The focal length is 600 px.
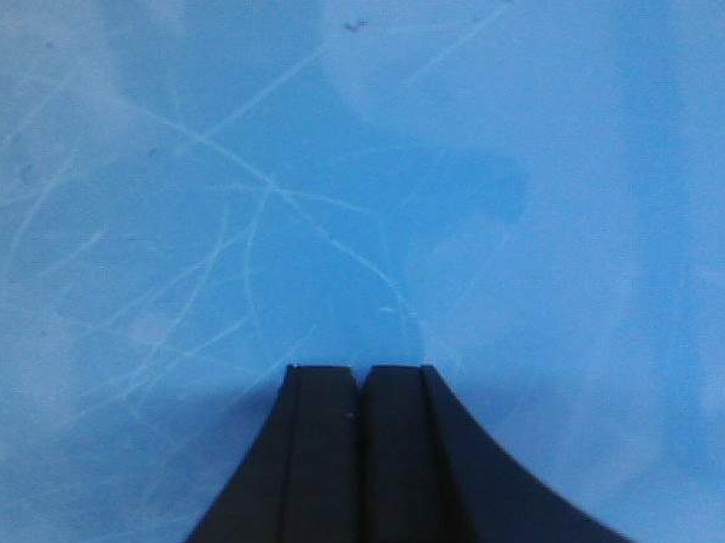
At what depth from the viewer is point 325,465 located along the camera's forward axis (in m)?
0.086

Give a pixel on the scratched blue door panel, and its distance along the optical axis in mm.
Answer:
(334,161), 110 mm

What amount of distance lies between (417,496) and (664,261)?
0.071m

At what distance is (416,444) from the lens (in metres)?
0.094

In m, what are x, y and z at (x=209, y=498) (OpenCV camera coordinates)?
(-0.032, 0.048, 0.128)

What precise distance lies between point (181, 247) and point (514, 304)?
66 millimetres

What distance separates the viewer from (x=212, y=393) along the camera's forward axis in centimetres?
12.2

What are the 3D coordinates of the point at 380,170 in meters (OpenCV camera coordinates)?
(0.003, -0.019, 0.111)

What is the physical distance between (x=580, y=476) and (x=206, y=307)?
0.087 m

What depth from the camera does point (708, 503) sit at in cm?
13.7

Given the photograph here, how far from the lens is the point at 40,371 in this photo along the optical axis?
11.8 cm

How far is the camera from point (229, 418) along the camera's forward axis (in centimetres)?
12.3

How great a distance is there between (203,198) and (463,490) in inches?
2.69

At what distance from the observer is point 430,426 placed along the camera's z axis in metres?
0.097

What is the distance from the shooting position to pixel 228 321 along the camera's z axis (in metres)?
0.118
